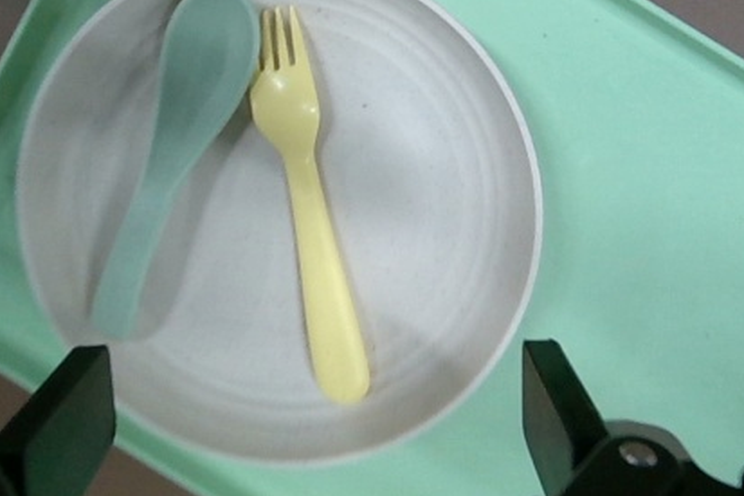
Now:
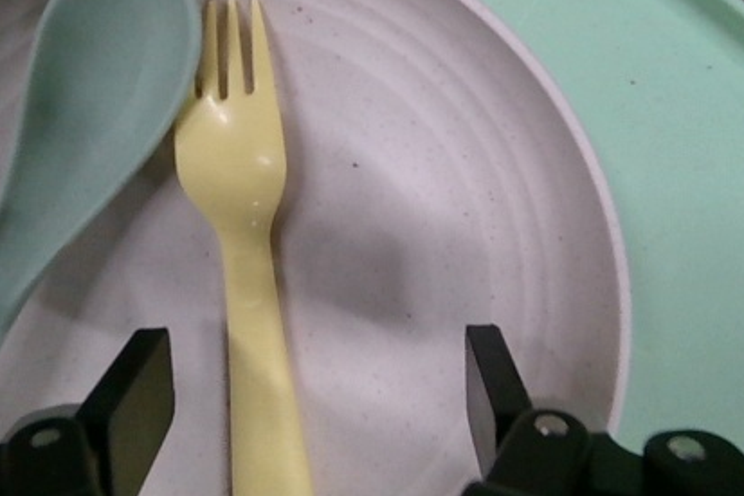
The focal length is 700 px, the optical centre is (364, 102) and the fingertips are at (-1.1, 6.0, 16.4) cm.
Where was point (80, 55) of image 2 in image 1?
[190, 53]
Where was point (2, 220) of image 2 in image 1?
[155, 153]
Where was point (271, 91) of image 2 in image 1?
[306, 62]
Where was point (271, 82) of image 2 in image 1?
[305, 57]
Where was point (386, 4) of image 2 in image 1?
[372, 1]
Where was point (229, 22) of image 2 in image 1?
[277, 22]
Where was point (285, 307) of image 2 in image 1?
[327, 199]
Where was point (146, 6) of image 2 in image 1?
[226, 18]
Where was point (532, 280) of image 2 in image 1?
[486, 171]
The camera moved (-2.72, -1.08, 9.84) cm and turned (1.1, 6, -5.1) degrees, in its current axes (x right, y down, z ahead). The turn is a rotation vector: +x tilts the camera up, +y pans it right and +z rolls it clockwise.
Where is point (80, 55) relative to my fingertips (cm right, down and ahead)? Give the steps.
Match in image 1: (190, 53)
Lens distortion: small
With the camera's turn undone = (190, 53) rotated by (-1.1, -6, 5.1) degrees = (115, 46)
Disparity in x = 115 − 80 = 35 px
Pixels from centre = 115 − 364 = -249 px
Depth = (focal length × move right − pixels from centre × move ahead) / disparity = (700 × (-2.72) − (-249) × 9.84) / 35 = (-1904 − (-2450.16)) / 35 = 546.16 / 35 = 15.6 cm
Right of the camera = (x − centre x) × depth / focal length = (80 − 364) × 15.6 / 700 = -6.3 cm
Down from the camera = (y − centre y) × depth / focal length = (55 − 102) × 15.6 / 700 = -1.0 cm
Offset = (right, down, depth) − fingertips = (-6.3, -1.0, 15.6) − (-1.1, 6.0, 16.4) = (-5.2, -7.0, -0.8) cm
Would closing now pinch that exact spot? no
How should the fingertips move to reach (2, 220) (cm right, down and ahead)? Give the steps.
Match in image 1: (155, 153)
Lens distortion: small
With the camera's turn undone = (155, 153) rotated by (-1.1, -6, 5.1) degrees = (67, 146)
Disparity in y = 146 − 220 = -74 px
Pixels from centre = 146 − 102 = 44 px
Depth = (focal length × move down − pixels from centre × move ahead) / disparity = (700 × (-1.08) − 44 × 9.84) / (-74) = (-756 − 432.96) / (-74) = -1188.96 / (-74) = 16.1 cm
Right of the camera = (x − centre x) × depth / focal length = (2 − 364) × 16.1 / 700 = -8.3 cm
Down from the camera = (y − centre y) × depth / focal length = (220 − 102) × 16.1 / 700 = 2.7 cm
Offset = (right, down, depth) − fingertips = (-8.3, 2.7, 16.1) − (-1.1, 6.0, 16.4) = (-7.2, -3.3, -0.3) cm
Would closing now pinch that exact spot? no
